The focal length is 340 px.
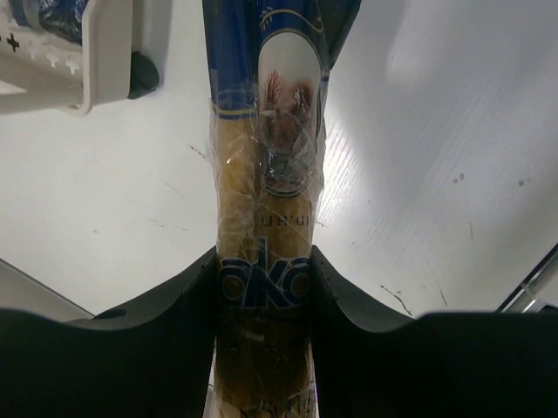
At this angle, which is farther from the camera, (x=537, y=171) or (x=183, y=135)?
(x=183, y=135)

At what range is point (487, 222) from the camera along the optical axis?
26.1 centimetres

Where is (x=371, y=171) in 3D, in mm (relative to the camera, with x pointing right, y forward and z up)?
(75, 276, 33)

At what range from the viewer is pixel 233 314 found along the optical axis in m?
0.117

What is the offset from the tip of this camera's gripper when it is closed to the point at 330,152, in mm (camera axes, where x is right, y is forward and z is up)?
(48, 132, 66)

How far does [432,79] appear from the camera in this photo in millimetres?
236

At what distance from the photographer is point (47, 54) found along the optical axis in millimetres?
293

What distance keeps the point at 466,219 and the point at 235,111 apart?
22.4cm

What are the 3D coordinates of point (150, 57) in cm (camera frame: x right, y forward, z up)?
(-11.4, 30.2, 13.8)

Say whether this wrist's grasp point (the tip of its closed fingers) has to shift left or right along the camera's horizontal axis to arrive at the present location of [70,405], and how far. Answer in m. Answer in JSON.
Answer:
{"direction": "left", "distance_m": 0.022}

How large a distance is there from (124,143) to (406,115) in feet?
0.894

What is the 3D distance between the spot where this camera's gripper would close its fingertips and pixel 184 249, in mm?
253

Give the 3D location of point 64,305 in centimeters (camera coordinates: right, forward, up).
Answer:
(-33.7, 53.2, -14.6)

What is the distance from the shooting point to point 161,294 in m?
0.090

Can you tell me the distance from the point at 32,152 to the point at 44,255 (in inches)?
6.27

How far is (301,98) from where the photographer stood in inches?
4.37

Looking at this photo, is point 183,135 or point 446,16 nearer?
point 446,16

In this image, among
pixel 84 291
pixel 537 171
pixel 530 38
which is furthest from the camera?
pixel 84 291

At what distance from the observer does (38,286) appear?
55.3cm

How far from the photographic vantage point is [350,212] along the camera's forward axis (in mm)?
297

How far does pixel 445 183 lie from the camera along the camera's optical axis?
26.0 cm

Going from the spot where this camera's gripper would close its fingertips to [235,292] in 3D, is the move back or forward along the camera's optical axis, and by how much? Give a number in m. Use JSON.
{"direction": "back", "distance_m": 0.034}

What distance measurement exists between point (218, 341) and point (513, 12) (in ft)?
0.824

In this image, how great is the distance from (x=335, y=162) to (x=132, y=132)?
206mm

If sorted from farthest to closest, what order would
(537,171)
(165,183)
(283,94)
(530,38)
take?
(165,183) > (537,171) > (530,38) > (283,94)

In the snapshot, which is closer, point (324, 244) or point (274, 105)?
point (274, 105)
